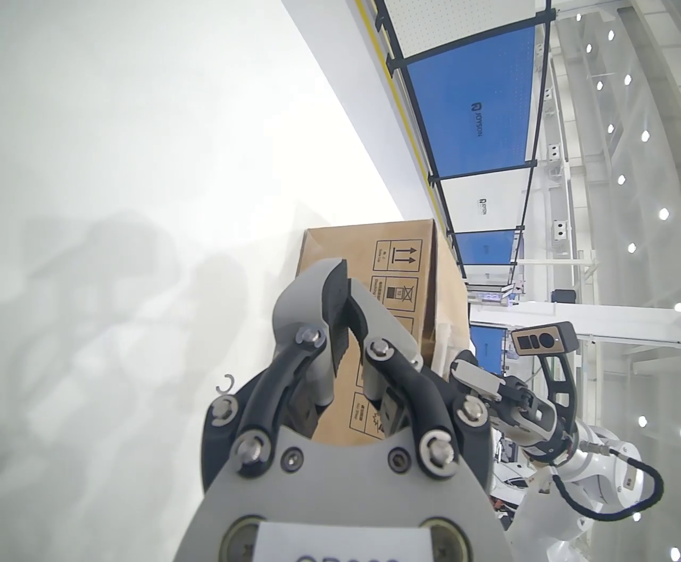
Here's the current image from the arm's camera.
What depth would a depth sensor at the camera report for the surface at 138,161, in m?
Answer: 0.172
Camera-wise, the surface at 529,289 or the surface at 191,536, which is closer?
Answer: surface at 191,536
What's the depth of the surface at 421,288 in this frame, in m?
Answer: 0.227
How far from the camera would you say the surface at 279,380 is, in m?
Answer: 0.077
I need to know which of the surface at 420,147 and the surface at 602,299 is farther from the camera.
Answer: surface at 602,299
